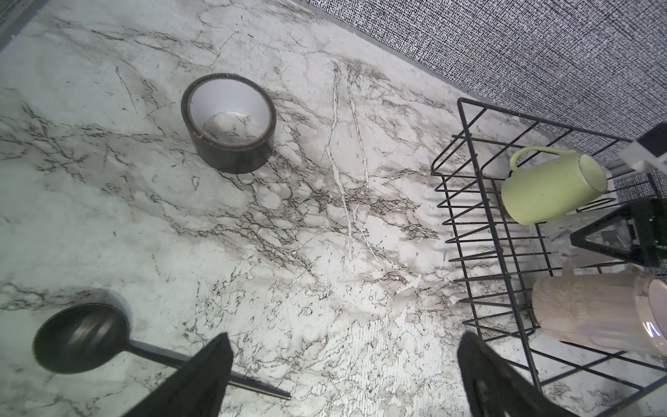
Operator: In the wrist camera image, does the black tape roll @ (229, 122) need to be moved right or left to be at the black spoon @ (81, 337)?
A) left B) right
Robot: A)
Operator: So to get the black spoon @ (81, 337) to the black tape roll @ (229, 122), are we moving it closer to the camera or farther from the camera?
A) farther B) closer
Robot: A)
Operator: If someone slid the black spoon @ (81, 337) over to the black tape roll @ (229, 122), would it travel up or down in the frame?
A) up B) down
Robot: A)
